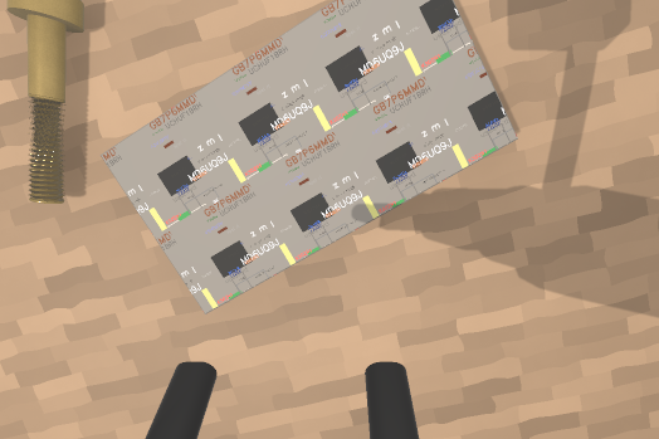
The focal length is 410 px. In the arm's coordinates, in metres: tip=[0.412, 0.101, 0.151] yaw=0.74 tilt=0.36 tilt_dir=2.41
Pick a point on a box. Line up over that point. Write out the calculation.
Box: at (315, 133)
Spot straight below the gripper: (325, 261)
Error right in the picture ≈ -0.004 m
Error up in the picture ≈ 0.085 m
Picture right, in the arm's axes = (cos(yaw), sin(yaw)) = (cos(0.74), sin(0.74)) = (0.738, 0.674)
Picture up, in the arm's axes = (-sin(yaw), cos(yaw)) = (-0.674, 0.738)
Move = error right × picture right + error up × picture up = -0.004 × (0.738, 0.674) + 0.085 × (-0.674, 0.738) = (-0.060, 0.060) m
Target = tip + move = (0.412, 0.101) + (-0.060, 0.060) = (0.352, 0.161) m
Length of the move = √((-0.060)² + 0.060²) = 0.085 m
Lined up to begin with (within 0.02 m)? 0.085 ≥ 0.02, so no
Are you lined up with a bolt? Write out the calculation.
Bolt: at (45, 74)
Spot straight below the gripper: (325, 261)
Error right in the picture ≈ -0.165 m
Error up in the picture ≈ 0.120 m
Picture right, in the arm's axes = (cos(yaw), sin(yaw)) = (cos(0.74), sin(0.74)) = (0.738, 0.674)
Picture up, in the arm's axes = (-sin(yaw), cos(yaw)) = (-0.674, 0.738)
Move = error right × picture right + error up × picture up = -0.165 × (0.738, 0.674) + 0.120 × (-0.674, 0.738) = (-0.203, -0.023) m
Target = tip + move = (0.412, 0.101) + (-0.203, -0.023) = (0.209, 0.078) m
Length of the move = √((-0.203)² + (-0.023)²) = 0.204 m
Lined up (within 0.02 m)? 0.204 ≥ 0.02, so no
